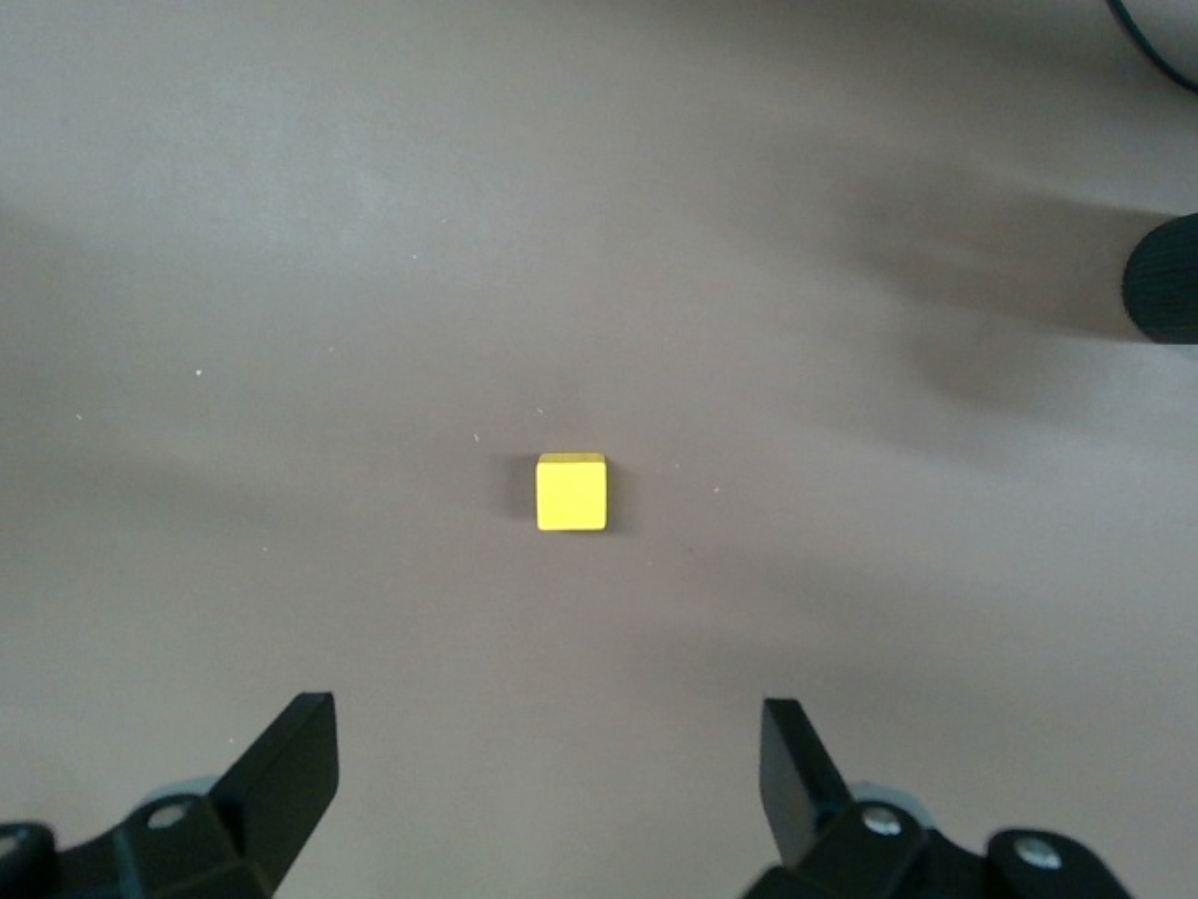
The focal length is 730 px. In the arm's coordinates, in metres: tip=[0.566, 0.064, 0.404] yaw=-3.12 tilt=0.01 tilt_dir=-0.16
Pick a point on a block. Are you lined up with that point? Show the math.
Block: at (573, 491)
Where the gripper would land: (587, 478)
Offset right in the image ≈ -0.010 m
Offset up in the image ≈ -0.009 m
Image right, in the arm's axes = (cos(yaw), sin(yaw)) = (cos(-3.12), sin(-3.12)) = (-1.000, -0.022)
Image up, in the arm's axes = (-sin(yaw), cos(yaw)) = (0.022, -1.000)
Move = offset right * image right + offset up * image up = -0.010 * (-1.000, -0.022) + (-0.009) * (0.022, -1.000) = (0.010, 0.009) m
New position = tip + move = (0.566, 0.064) + (0.010, 0.009) = (0.576, 0.073) m
Length of the move = sqrt(0.010^2 + 0.009^2) = 0.013 m
Lined up (within 0.02 m)? 0.013 < 0.02, so yes
